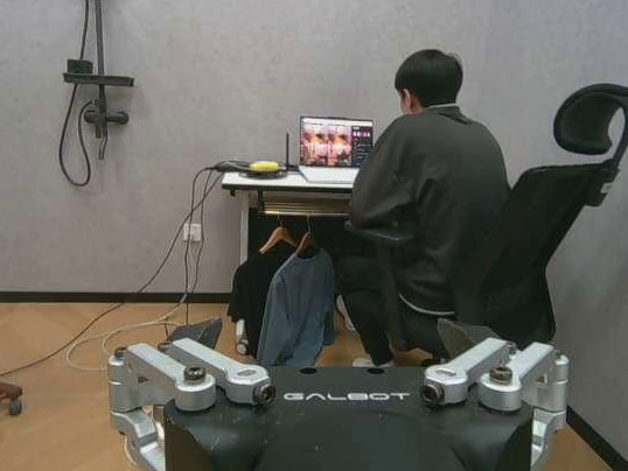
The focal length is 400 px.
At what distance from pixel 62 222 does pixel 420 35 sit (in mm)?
1870

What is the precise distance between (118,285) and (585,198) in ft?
6.25

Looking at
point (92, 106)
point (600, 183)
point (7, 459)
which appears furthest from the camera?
point (92, 106)

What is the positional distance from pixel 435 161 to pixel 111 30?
1490 mm

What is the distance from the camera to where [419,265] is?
1.15 meters

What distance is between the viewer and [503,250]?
0.96 metres

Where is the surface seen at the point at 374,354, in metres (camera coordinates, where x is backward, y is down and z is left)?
(-1.495, 0.438, -0.221)

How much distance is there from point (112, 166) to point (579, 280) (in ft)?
6.40

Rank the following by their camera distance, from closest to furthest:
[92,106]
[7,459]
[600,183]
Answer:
[600,183]
[7,459]
[92,106]

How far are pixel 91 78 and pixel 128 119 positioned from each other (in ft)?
0.70

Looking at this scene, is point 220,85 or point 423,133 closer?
point 423,133

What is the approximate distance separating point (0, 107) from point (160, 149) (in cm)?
68.0

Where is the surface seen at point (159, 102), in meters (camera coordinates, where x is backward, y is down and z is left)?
(-1.746, -0.598, 0.689)

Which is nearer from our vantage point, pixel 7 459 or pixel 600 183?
pixel 600 183

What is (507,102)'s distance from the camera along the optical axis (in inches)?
68.84

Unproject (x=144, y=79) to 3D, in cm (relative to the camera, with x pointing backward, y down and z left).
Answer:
(-171.5, -68.8, 74.6)

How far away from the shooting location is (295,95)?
181.1cm

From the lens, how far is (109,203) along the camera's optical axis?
182.7 cm

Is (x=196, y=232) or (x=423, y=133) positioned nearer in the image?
(x=423, y=133)

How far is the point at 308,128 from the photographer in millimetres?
1713

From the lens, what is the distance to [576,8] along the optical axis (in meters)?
1.42

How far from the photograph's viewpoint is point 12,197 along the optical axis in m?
1.76

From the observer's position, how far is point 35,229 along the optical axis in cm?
181.3
